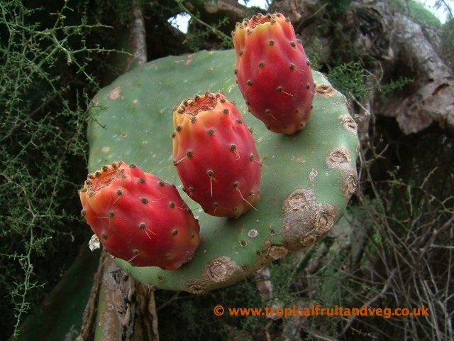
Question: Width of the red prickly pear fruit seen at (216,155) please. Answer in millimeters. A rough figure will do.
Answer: 48

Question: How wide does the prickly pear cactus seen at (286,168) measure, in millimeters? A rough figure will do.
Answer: 177

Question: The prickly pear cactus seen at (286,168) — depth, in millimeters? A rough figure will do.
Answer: 484

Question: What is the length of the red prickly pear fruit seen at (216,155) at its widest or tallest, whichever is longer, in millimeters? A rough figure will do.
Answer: 75

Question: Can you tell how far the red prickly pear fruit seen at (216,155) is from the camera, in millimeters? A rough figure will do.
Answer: 434

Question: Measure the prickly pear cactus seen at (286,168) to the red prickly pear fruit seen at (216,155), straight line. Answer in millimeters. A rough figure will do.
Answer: 67

